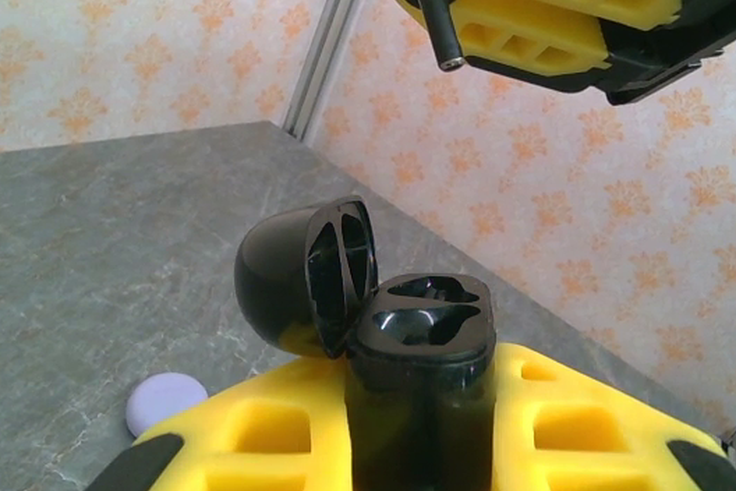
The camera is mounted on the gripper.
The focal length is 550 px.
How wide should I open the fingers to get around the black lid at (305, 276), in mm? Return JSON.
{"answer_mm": 19}

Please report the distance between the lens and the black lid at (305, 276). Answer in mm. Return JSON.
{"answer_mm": 67}

